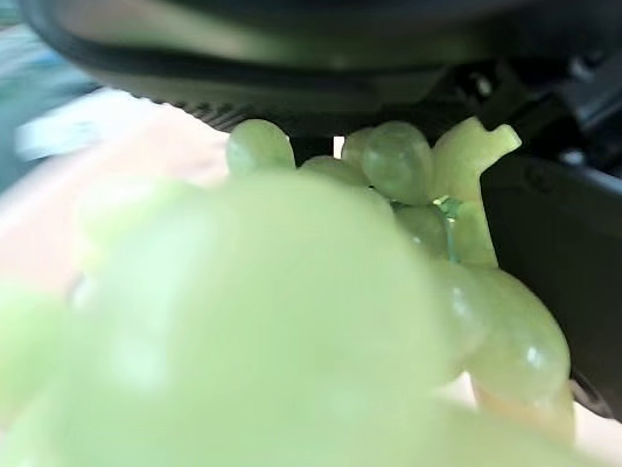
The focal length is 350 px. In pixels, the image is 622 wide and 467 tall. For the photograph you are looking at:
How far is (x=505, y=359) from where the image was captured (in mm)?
67

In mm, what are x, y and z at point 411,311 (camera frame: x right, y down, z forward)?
(20, 15, 67)

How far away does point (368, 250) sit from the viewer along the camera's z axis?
0.071 metres

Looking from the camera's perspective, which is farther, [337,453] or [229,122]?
[229,122]

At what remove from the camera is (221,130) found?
86mm

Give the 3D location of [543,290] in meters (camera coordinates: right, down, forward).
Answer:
(0.047, 0.011, 0.069)

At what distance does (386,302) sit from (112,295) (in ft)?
0.165

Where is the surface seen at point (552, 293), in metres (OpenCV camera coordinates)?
(0.048, 0.012, 0.067)

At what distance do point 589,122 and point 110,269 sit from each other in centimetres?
8.5

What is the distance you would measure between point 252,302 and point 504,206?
5.1cm

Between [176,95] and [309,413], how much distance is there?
0.202 feet

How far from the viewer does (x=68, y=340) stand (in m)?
0.064

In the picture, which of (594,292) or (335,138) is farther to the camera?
(335,138)

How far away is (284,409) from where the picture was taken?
61 millimetres

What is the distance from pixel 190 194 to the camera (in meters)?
0.070

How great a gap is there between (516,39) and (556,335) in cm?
5.4

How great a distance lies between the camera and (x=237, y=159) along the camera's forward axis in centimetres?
8.3

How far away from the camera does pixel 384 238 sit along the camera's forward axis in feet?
0.247

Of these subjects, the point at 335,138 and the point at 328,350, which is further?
the point at 335,138

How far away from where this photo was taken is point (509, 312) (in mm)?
68
